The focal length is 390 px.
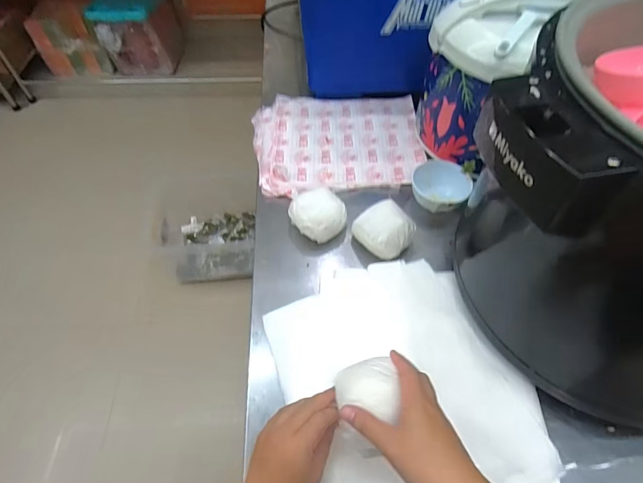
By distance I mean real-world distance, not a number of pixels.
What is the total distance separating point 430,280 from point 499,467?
23.3 cm

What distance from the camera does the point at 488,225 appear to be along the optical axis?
1.571 ft

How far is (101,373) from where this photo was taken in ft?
4.120

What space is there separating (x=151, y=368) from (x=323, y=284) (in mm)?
1020

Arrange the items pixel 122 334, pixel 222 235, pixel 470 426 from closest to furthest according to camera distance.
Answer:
pixel 470 426 < pixel 122 334 < pixel 222 235

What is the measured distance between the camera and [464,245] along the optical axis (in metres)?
0.525

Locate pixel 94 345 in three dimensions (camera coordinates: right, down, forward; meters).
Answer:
(-0.710, 0.324, 1.232)

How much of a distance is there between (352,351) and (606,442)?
0.295 meters

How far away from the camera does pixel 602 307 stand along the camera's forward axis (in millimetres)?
419

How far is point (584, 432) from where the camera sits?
1.452ft

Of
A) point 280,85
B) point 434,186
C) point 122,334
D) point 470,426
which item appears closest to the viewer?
point 470,426

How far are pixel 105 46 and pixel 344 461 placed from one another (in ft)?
8.685

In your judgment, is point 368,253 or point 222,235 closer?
point 368,253

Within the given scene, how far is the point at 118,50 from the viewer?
230.8cm

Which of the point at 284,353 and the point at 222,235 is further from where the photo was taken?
the point at 222,235

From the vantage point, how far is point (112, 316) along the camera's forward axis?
1.261 metres

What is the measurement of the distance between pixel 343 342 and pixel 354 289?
77mm

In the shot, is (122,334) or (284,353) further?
(122,334)

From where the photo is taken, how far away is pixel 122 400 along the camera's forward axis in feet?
4.167

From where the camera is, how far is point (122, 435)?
120.9 cm

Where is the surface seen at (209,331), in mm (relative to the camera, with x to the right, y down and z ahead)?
(-411, 329, 1443)

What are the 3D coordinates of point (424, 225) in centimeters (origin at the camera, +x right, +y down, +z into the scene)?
(17.2, -2.7, 65.7)

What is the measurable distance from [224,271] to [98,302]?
0.447m
